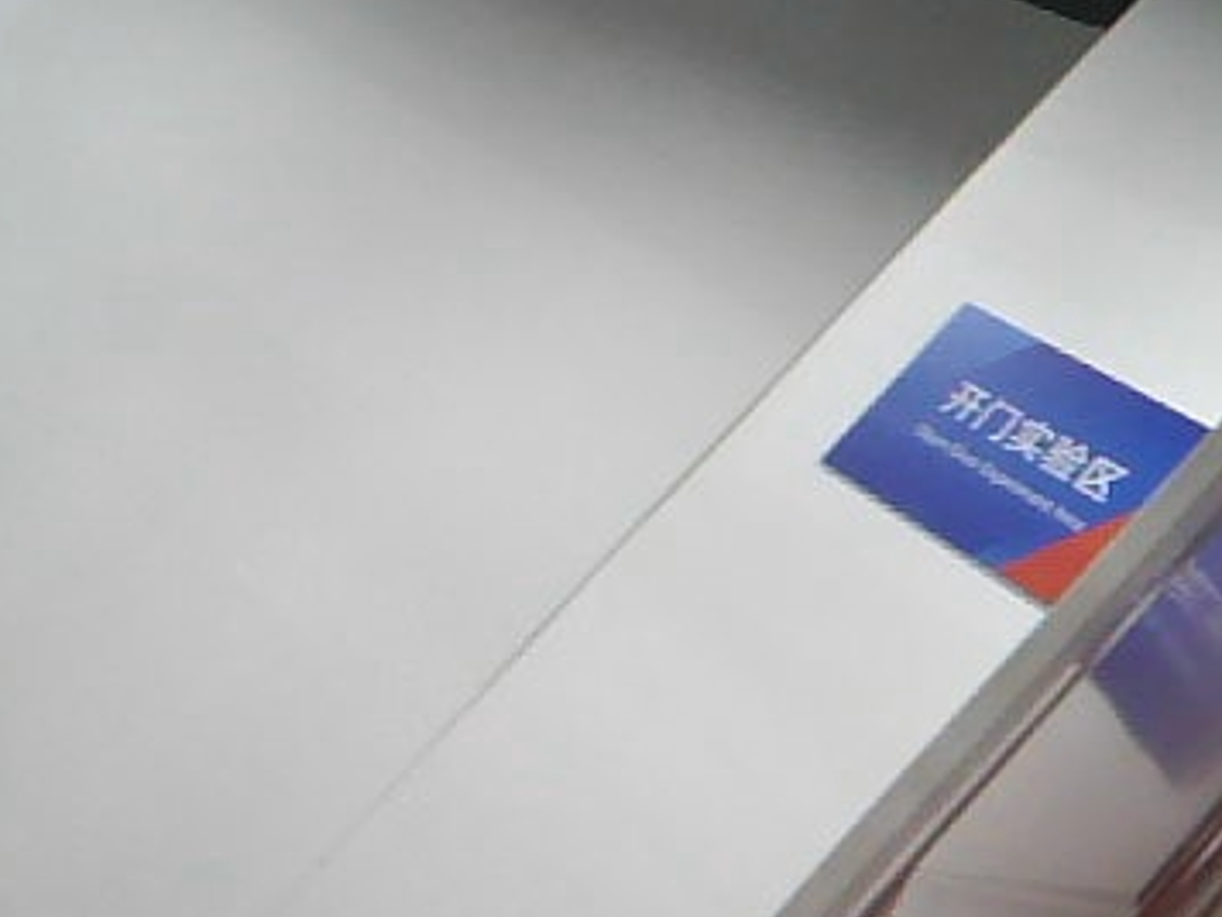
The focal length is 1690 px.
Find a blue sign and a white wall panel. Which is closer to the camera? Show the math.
Blue sign: at (1017, 448), depth: about 212.2 cm
White wall panel: at (283, 434), depth: about 356.6 cm
Comparison: 212.2 < 356.6
Closer to the camera: blue sign
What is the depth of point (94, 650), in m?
3.514
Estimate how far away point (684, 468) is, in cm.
307.5
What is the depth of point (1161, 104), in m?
2.313
